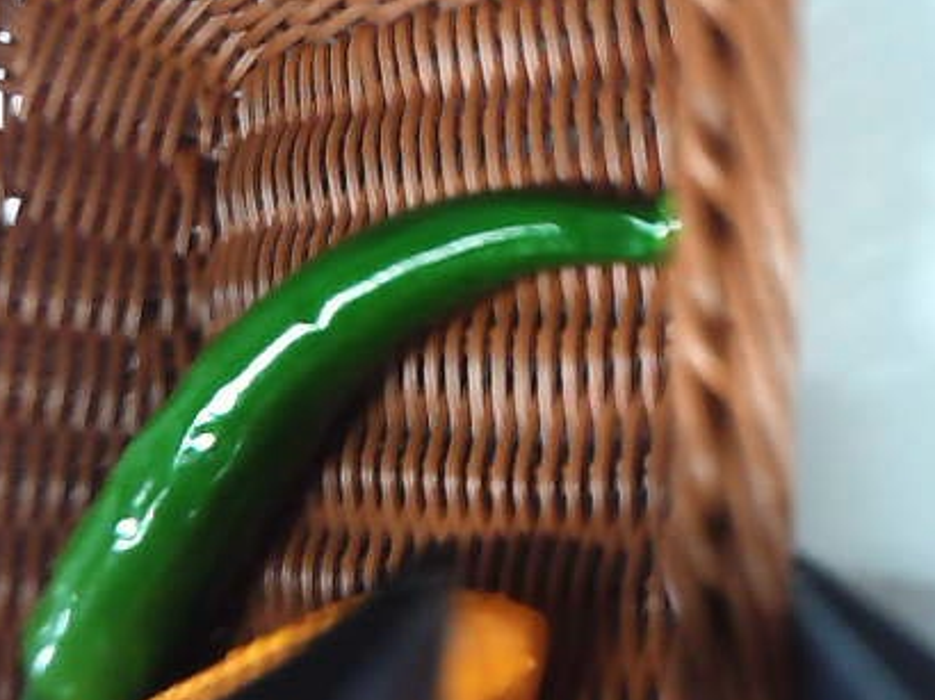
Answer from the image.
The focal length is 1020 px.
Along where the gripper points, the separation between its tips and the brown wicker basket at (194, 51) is 14.3 cm.
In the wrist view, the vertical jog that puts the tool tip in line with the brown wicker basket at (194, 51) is 5.4 cm up.
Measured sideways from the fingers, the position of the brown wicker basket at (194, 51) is 9.6 cm to the left.
